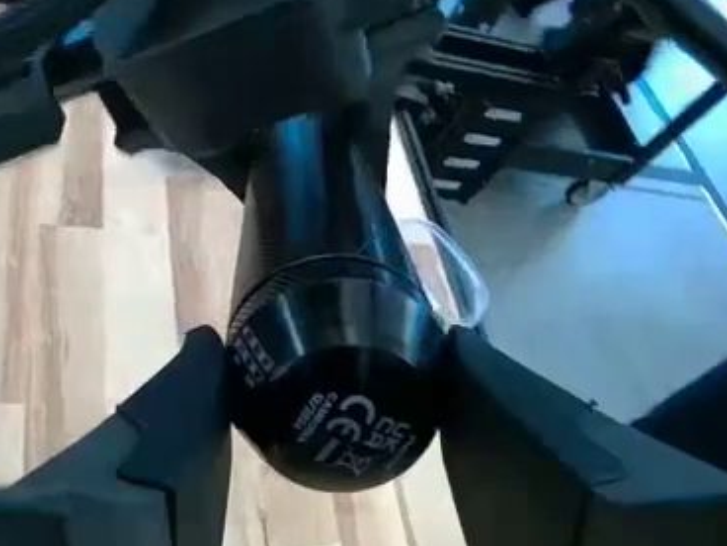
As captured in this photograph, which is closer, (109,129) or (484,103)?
(109,129)

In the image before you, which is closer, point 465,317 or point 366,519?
point 366,519

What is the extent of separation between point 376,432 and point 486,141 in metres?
0.835

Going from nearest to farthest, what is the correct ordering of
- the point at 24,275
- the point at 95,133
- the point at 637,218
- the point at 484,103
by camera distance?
the point at 24,275, the point at 95,133, the point at 484,103, the point at 637,218

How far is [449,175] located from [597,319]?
1.202 m

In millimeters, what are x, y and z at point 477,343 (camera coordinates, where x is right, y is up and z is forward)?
(17, -11, 103)

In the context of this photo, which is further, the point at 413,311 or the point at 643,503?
the point at 413,311

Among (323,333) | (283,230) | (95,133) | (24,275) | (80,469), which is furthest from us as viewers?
(95,133)

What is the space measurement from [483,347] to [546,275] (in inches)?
76.61

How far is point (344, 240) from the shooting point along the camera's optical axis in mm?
115

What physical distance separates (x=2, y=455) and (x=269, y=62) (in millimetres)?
303

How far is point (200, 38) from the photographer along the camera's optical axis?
4.65 inches

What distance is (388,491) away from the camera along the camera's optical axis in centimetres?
43.5

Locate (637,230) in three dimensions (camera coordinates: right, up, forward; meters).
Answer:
(0.938, 0.150, 2.352)

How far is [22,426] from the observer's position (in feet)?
1.118

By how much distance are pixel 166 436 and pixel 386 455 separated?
41 millimetres

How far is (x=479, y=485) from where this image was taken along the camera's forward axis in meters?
0.093

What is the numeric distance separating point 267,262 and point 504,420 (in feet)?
0.160

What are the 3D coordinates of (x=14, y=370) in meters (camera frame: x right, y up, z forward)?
(-0.204, -0.058, 0.354)

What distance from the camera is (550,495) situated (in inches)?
2.94

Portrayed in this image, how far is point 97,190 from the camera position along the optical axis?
44.6cm

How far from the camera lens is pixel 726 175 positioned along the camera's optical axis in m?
2.612

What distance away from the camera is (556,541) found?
7.4 centimetres
